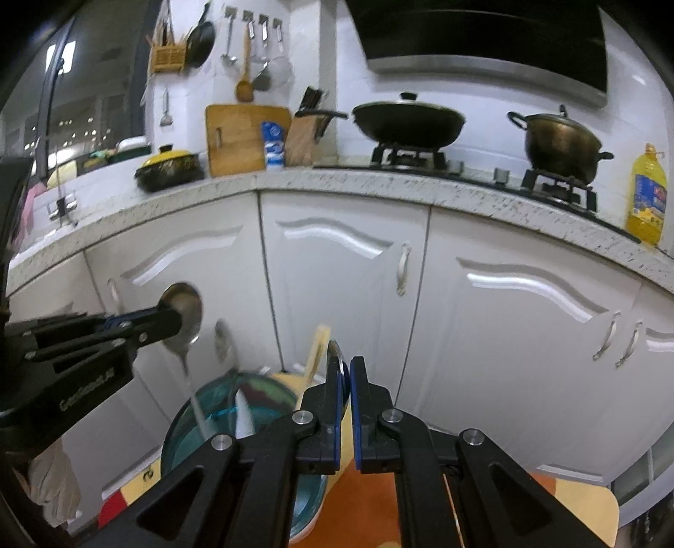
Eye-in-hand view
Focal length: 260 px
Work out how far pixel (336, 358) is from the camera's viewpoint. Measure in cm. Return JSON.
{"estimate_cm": 12.3}
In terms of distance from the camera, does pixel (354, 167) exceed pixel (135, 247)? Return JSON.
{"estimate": true}
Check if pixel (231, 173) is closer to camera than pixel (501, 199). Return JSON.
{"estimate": false}
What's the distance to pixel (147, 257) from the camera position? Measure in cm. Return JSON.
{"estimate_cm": 43.2}
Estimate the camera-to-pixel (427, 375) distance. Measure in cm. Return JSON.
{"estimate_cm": 58.2}
